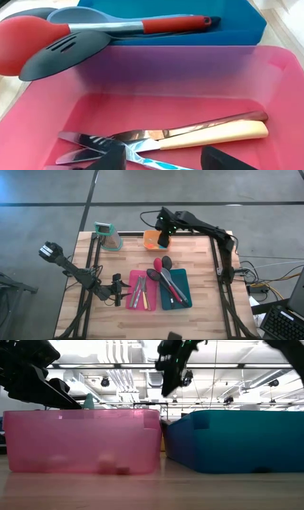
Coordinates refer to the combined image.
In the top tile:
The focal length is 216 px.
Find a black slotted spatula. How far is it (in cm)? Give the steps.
Pixel: (65, 52)
Edge pixels: (19, 77), (104, 33)
Apparent size = sqrt((104 - 19)^2 + (77 - 33)^2) = 96 px
Actual size: about 10.0 cm
Depth = focal length * actual size / apparent size = 216 * 10.0 / 96 = 22.5 cm
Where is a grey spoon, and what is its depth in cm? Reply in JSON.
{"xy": [79, 14], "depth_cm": 27.1}
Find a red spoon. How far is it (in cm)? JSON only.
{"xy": [16, 39], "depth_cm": 24.3}
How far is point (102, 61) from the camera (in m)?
0.263
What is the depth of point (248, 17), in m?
0.273
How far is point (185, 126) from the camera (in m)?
0.238
